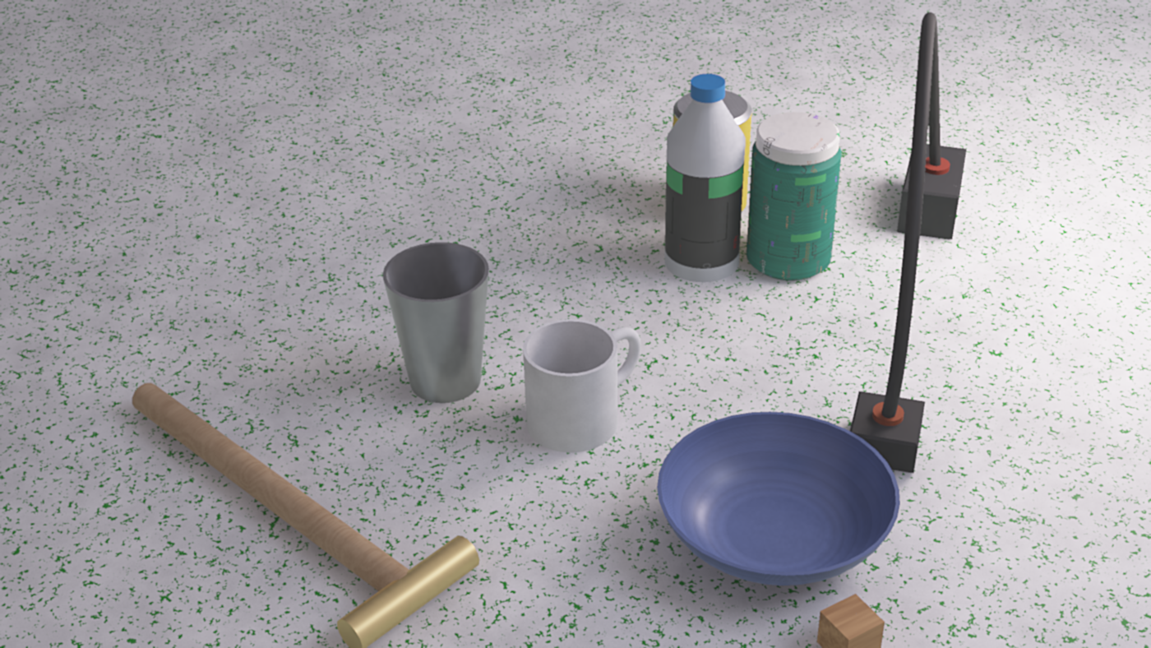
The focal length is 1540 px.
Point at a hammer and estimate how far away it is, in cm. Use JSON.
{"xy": [318, 525], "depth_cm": 112.4}
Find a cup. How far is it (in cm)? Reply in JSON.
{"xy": [440, 325], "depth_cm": 121.4}
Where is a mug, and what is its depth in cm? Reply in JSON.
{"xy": [575, 397], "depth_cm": 118.7}
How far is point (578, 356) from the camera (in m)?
1.252
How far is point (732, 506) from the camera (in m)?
1.160
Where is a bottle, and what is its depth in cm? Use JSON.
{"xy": [704, 187], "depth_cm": 134.7}
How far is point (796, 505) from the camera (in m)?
1.160
